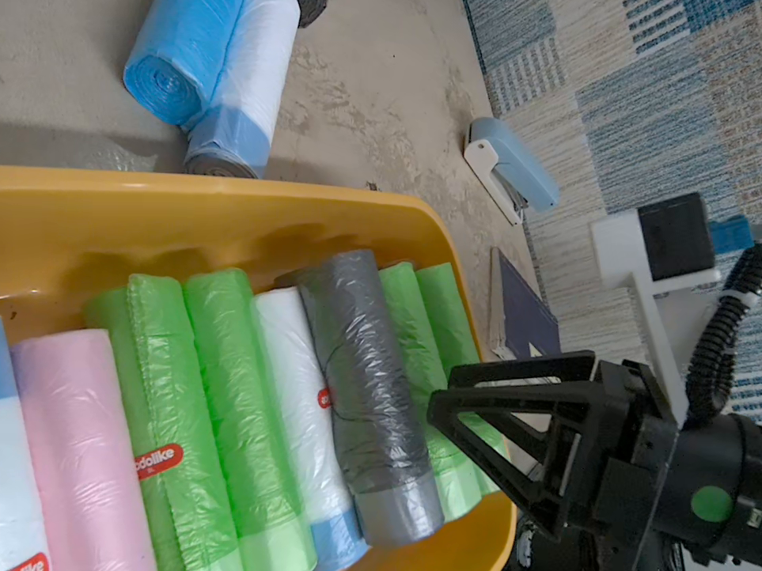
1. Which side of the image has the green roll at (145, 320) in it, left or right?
left
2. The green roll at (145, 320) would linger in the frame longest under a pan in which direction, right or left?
left
